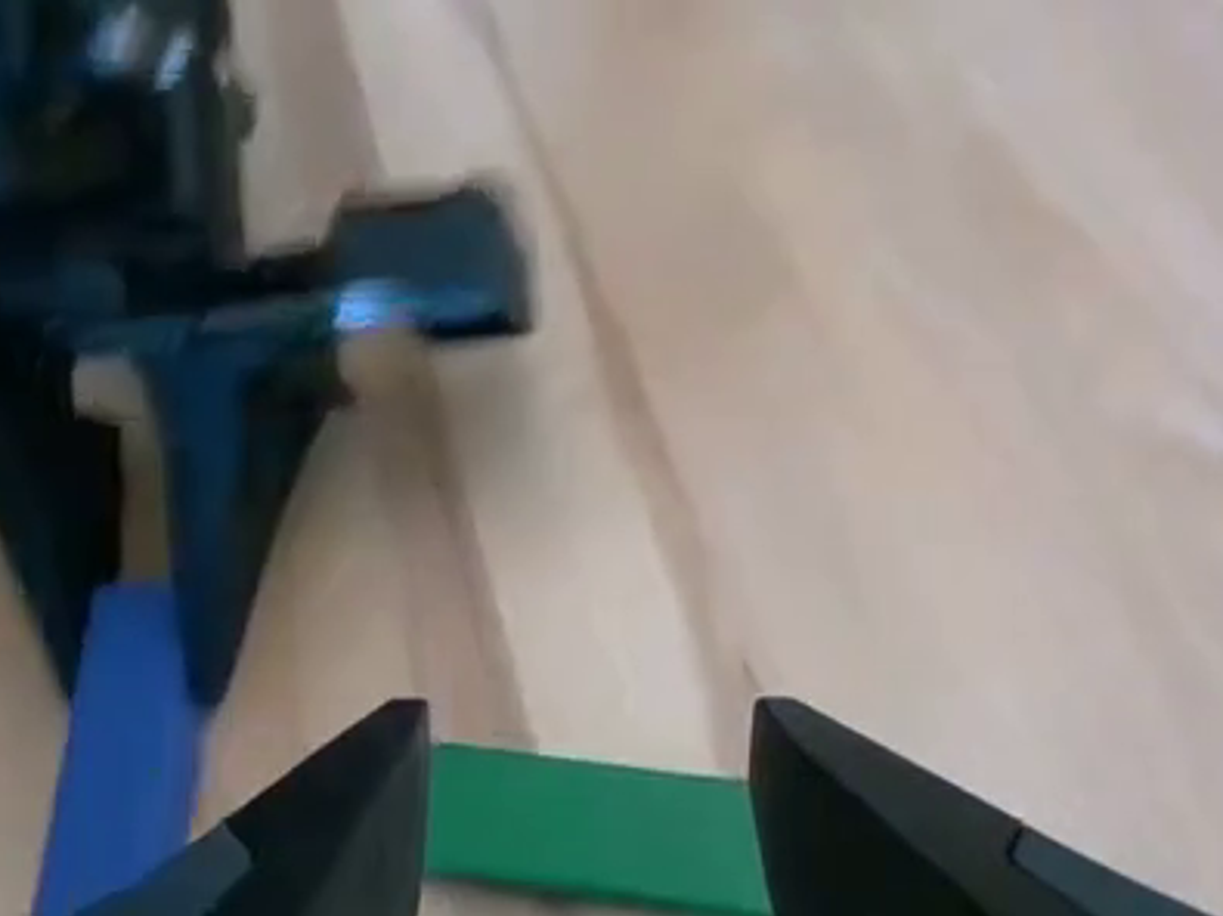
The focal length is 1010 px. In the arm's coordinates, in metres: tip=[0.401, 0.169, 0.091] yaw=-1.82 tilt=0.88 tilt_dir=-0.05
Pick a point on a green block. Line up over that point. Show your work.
Green block: pixel (599, 837)
Spot straight below the gripper: (660, 874)
Error right in the image ≈ -0.011 m
Error up in the image ≈ 0.007 m
Image right, in the arm's axes = (cos(yaw), sin(yaw)) = (cos(-1.82), sin(-1.82)) = (-0.247, -0.969)
Image up, in the arm's axes = (-sin(yaw), cos(yaw)) = (0.969, -0.247)
Move = error right · image right + error up · image up = -0.011 · (-0.247, -0.969) + 0.007 · (0.969, -0.247) = (0.009, 0.009) m
New position = tip + move = (0.401, 0.169) + (0.009, 0.009) = (0.410, 0.178) m
Distance to move = √(0.009² + 0.009²) = 0.013 m
Lined up to begin with (within 0.02 m)? 0.013 < 0.02, so yes
